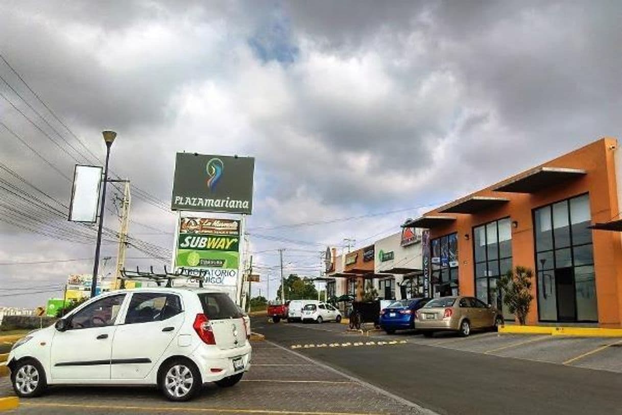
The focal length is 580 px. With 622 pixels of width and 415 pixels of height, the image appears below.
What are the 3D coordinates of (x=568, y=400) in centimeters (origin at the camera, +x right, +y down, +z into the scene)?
(376, 283, 844)

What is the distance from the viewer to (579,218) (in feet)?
71.6

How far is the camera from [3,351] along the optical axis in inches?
624

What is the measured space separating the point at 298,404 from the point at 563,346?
10.6m

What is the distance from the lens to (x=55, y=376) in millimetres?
8484

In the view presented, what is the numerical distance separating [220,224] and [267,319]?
33935mm

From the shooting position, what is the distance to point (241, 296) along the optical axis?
35.7 meters

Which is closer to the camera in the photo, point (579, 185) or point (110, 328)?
point (110, 328)

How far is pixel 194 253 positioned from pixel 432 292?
51.7 feet

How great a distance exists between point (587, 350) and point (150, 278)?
1093 cm

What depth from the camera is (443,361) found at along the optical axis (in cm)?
1394

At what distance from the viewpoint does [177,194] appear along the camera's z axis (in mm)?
24703

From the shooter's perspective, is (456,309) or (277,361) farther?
(456,309)

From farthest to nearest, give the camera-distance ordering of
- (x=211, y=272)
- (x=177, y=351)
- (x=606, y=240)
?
1. (x=211, y=272)
2. (x=606, y=240)
3. (x=177, y=351)

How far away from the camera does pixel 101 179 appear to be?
64.2 ft

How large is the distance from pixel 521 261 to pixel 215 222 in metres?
13.3

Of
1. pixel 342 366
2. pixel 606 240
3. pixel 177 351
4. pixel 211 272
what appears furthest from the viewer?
pixel 211 272

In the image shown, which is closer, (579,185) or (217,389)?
(217,389)

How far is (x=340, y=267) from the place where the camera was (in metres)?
60.4

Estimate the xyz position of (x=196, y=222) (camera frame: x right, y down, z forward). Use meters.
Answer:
(-4.84, 0.64, 24.36)

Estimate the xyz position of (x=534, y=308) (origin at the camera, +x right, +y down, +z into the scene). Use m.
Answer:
(9.27, 4.20, 23.86)

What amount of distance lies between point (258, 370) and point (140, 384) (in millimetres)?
3960

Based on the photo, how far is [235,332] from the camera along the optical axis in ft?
29.4
